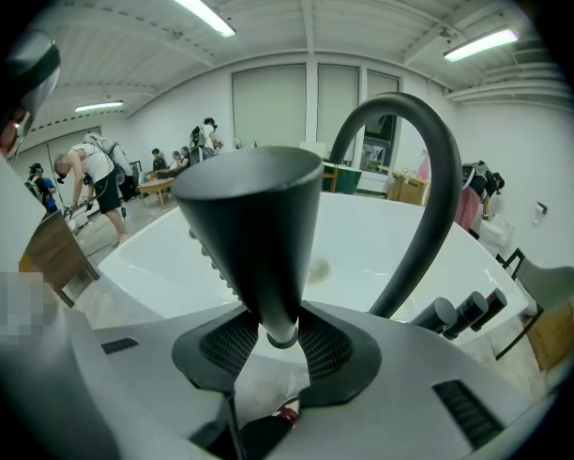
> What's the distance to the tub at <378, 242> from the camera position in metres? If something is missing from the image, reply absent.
0.72 meters
